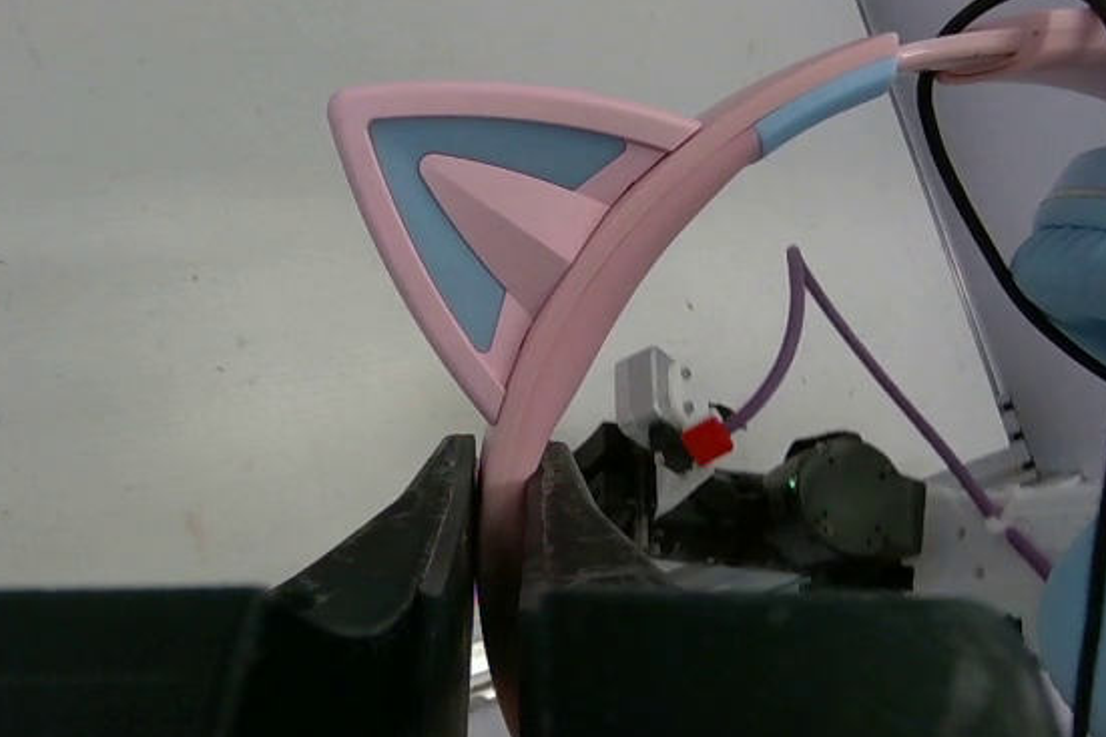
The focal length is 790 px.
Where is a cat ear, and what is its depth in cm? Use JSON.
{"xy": [484, 183], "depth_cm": 10.8}
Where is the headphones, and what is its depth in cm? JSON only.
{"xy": [520, 207], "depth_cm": 10.9}
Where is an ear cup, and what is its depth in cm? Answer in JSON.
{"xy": [1072, 264], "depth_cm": 13.9}
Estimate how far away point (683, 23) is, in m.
0.68
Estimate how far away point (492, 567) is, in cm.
11.6
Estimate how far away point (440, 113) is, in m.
0.10
